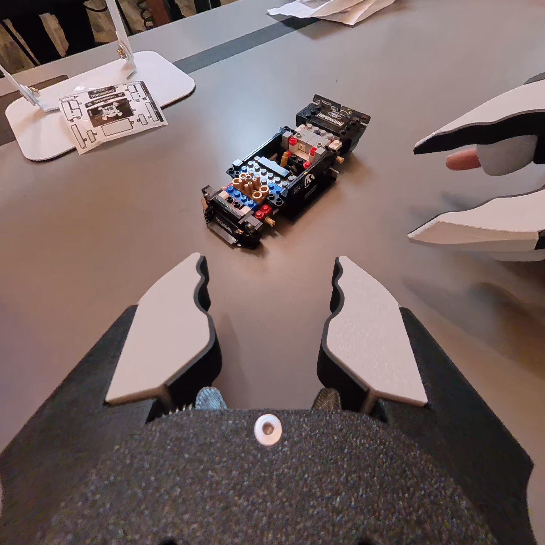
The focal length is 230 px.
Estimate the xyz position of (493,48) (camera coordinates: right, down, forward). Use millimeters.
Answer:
(295, -298, 305)

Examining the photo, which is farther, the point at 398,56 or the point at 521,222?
the point at 398,56

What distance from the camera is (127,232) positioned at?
208mm

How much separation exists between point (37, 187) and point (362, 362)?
34.8cm

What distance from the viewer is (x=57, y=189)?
0.240 m

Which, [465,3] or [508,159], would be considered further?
[465,3]

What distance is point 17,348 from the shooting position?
166 millimetres

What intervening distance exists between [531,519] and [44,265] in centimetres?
35.8

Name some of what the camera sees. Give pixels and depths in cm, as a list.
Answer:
- stand (165, 79): 31.9 cm
- sticker sheet (110, 113): 27.2 cm
- half-built lego car (284, 171): 19.1 cm
- bare grey table (88, 250): 20.2 cm

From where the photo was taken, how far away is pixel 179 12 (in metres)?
1.396

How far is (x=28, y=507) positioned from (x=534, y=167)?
0.358m

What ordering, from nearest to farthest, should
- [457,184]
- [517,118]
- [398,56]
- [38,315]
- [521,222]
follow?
[521,222] → [517,118] → [38,315] → [457,184] → [398,56]

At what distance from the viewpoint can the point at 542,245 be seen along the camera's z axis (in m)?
0.106

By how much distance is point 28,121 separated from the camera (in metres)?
0.294

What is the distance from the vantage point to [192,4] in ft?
7.665

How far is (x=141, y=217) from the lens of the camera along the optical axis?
8.47 inches

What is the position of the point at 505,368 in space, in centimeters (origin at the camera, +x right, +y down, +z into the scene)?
(14.3, 5.9, 14.0)

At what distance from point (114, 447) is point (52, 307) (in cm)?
19.1
